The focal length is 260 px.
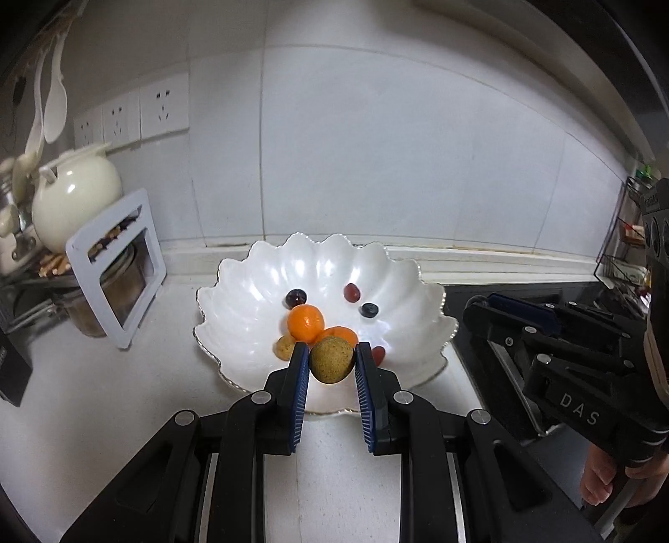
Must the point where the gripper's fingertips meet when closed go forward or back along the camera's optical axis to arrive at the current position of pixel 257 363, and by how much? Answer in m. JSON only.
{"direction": "forward", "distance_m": 0.123}

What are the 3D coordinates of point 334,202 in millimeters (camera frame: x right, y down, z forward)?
(5, -124, 381)

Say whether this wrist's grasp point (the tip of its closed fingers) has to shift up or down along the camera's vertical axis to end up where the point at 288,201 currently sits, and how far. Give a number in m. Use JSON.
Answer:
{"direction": "up", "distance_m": 0.158}

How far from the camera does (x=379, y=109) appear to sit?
11.71 inches

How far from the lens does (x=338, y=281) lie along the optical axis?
38.2 cm

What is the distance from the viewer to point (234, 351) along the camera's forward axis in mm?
243

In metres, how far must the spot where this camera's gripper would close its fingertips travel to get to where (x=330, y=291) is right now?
0.24

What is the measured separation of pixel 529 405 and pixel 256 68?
551 millimetres

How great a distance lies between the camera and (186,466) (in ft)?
0.15

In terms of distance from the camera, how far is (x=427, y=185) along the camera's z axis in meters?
0.37

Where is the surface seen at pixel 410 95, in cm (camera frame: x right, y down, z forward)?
(11.4, -27.0, 28.4)

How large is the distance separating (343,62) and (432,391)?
1.414ft

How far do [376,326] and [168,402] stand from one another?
27.0 centimetres

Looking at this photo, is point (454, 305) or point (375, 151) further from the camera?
point (454, 305)

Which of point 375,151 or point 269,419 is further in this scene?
point 375,151

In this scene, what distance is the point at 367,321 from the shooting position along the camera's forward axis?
333 mm

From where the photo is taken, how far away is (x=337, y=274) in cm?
38.6

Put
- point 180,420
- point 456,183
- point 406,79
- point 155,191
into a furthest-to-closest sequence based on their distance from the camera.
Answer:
point 456,183 → point 155,191 → point 406,79 → point 180,420

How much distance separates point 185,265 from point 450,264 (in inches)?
19.10

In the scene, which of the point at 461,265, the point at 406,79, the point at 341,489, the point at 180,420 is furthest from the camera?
the point at 461,265

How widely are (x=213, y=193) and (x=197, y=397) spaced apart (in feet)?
0.95

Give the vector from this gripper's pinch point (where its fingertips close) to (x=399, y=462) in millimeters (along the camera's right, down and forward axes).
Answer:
(63, 131, 60)

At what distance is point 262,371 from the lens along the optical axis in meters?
0.25

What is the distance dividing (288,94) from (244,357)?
334mm

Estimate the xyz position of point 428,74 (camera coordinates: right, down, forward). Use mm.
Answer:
(142, -305, 261)

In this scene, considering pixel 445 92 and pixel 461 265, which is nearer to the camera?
pixel 445 92

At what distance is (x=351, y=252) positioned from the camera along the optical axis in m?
0.39
